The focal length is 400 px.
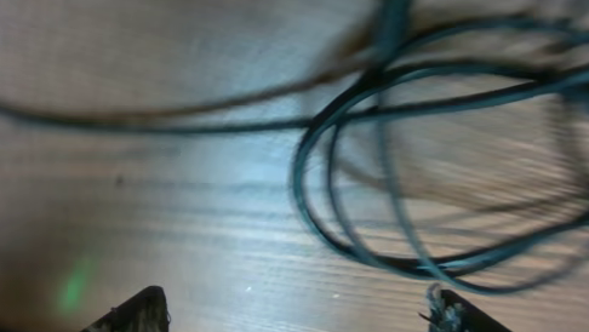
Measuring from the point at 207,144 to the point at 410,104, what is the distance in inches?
2.92

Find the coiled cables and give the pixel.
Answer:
(398, 181)

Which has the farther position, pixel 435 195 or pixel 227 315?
pixel 227 315

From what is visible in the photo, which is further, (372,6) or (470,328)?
(372,6)

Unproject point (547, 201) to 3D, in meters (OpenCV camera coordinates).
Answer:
(0.097, 0.014, 0.148)

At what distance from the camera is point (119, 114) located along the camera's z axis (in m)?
0.144

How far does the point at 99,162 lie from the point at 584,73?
0.174m

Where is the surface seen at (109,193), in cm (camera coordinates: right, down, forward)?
(-8.1, 1.2, 17.3)

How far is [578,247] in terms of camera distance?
0.530 ft

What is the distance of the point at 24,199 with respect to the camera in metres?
0.183

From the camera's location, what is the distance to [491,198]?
14.9cm

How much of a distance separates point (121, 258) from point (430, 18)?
0.602ft

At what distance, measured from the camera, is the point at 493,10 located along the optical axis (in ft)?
0.347

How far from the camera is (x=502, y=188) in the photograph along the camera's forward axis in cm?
14.6

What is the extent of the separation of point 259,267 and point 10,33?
0.138 m

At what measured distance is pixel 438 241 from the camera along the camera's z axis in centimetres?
16.9

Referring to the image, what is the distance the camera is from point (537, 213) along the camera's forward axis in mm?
152

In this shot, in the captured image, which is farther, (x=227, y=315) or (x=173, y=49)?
(x=227, y=315)
